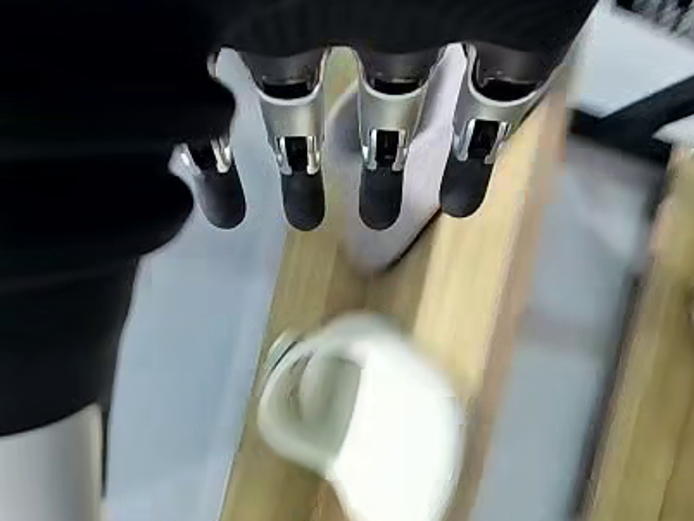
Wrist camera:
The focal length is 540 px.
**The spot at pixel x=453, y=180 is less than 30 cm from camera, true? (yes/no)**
yes

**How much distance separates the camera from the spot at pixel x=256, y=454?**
Estimated at 44.7 cm.

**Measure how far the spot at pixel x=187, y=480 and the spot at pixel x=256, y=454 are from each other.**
Roughly 11.4 cm.

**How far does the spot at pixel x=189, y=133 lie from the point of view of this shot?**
6.2 cm.

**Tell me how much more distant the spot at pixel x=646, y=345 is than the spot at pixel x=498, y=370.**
My estimate is 23.0 cm.

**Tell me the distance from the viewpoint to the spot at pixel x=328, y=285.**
44.9 cm or so.

